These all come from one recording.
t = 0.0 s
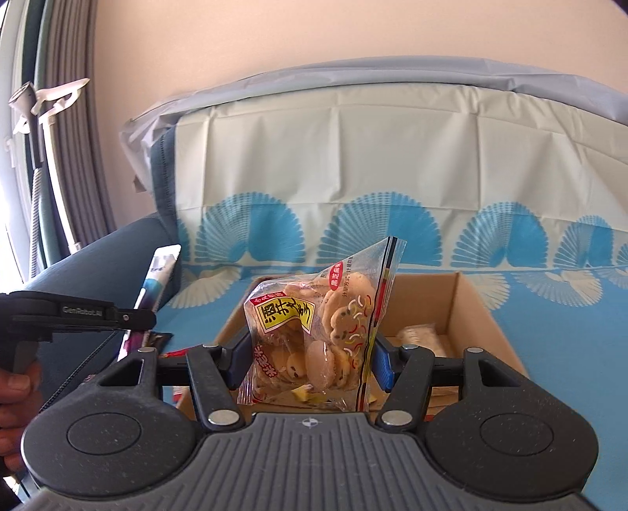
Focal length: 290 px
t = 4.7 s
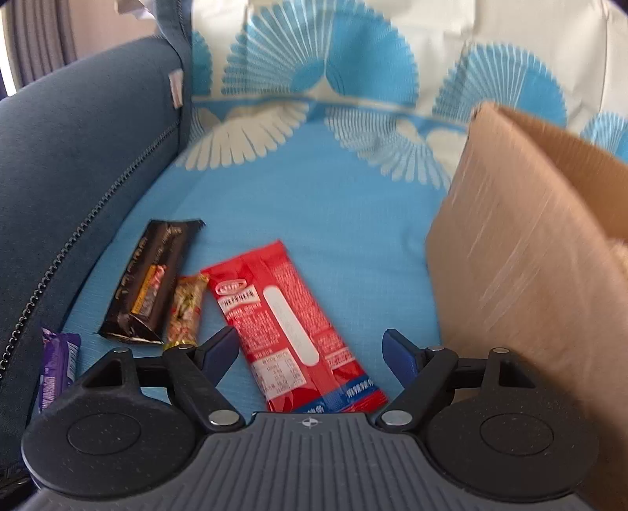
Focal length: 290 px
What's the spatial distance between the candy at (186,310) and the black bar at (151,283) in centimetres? 3.7 centimetres
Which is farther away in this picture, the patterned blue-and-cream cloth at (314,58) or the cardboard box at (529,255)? The patterned blue-and-cream cloth
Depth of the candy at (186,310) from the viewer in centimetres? 17.0 centimetres
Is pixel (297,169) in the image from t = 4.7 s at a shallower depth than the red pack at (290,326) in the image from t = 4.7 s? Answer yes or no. No
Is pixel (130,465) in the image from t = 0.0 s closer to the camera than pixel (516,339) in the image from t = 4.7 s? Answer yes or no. Yes
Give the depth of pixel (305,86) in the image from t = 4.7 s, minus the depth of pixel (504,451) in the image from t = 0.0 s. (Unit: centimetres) 29.0 centimetres
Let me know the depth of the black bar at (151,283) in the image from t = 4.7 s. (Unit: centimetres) 18.0 centimetres
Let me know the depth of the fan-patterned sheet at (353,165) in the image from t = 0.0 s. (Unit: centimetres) 59.4 centimetres
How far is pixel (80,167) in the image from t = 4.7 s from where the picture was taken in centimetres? 18.1 centimetres
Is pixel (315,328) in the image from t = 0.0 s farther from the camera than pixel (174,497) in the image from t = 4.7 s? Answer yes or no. Yes
